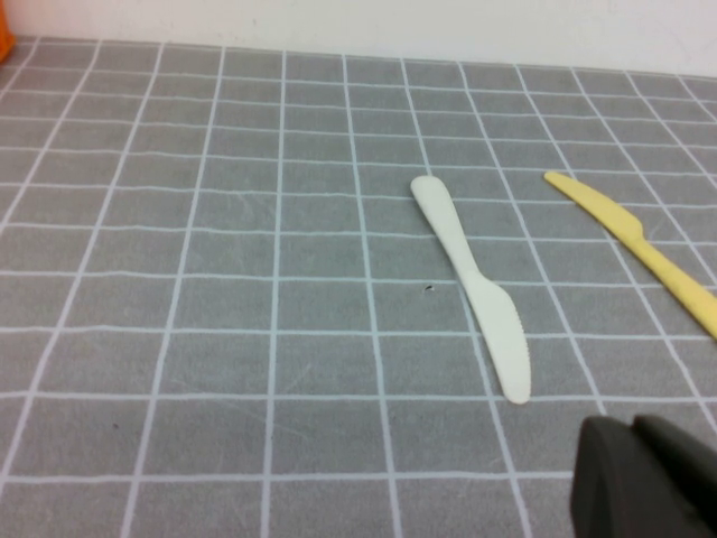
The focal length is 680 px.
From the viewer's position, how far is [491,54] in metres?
0.572

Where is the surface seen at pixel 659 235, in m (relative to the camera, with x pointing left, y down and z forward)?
(-0.184, -0.029, 0.415)

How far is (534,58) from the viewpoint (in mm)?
578

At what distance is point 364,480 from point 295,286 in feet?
0.383

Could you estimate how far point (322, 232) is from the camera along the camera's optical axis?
0.389 meters

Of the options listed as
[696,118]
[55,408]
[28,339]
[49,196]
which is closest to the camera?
[55,408]

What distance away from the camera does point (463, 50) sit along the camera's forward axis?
0.568 metres

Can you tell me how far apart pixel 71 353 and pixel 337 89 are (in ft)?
0.984

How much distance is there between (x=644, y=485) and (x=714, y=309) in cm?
30.6

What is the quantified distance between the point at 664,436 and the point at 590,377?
23.2 cm

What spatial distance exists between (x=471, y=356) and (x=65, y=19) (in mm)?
418

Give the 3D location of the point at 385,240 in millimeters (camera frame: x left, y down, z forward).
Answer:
(-17, -25, 389)

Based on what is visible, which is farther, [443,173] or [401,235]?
[443,173]

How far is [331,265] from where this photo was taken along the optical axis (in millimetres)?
369

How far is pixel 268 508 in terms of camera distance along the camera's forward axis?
0.261m

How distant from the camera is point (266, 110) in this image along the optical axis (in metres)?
0.485

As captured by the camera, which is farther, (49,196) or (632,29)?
(632,29)

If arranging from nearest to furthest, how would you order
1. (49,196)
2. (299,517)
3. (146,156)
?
1. (299,517)
2. (49,196)
3. (146,156)

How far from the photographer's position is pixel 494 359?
12.86 inches

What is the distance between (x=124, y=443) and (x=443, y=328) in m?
0.157

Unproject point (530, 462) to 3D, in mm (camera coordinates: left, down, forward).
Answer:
(-74, 75, 288)

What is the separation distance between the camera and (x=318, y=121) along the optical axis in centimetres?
48.0

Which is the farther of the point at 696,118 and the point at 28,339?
the point at 696,118
